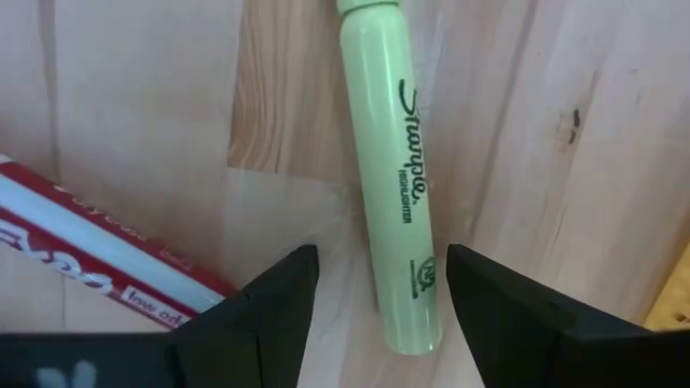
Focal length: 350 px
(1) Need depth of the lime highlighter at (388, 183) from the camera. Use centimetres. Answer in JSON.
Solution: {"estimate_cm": 8.2}
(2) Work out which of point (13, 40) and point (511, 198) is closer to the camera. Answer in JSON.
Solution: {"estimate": "point (13, 40)"}
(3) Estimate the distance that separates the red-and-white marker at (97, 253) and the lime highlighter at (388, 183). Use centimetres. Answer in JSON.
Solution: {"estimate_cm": 6.8}
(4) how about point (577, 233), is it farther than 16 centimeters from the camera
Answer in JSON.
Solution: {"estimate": false}
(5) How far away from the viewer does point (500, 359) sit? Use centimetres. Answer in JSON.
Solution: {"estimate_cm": 7.5}
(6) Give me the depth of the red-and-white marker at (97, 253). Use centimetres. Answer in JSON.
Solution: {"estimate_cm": 7.8}
